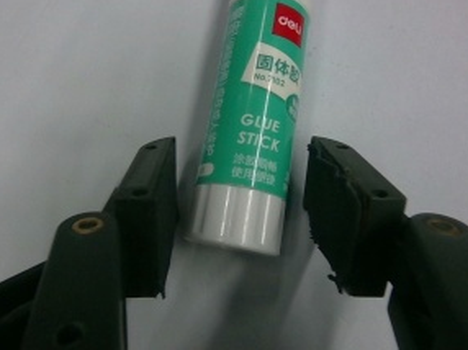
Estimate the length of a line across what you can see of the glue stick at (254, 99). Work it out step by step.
True span ≈ 2.2 cm
Endpoints: (215, 93), (297, 107)
Span in the image = sqrt((297 - 215)^2 + (107 - 93)^2) = 83 px
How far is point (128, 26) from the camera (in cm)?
12.7
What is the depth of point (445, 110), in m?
0.113
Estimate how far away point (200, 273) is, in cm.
10.2
